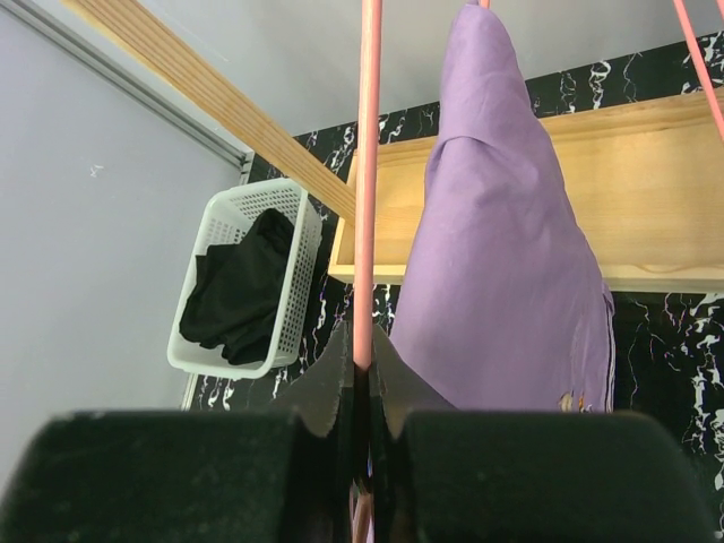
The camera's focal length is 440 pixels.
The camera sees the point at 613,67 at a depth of 25.4 in.
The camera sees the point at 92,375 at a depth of 32.0 in.
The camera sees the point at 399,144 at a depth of 29.4 in.
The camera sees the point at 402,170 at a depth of 30.9 in.
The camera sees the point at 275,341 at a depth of 26.6 in.
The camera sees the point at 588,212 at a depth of 23.3 in.
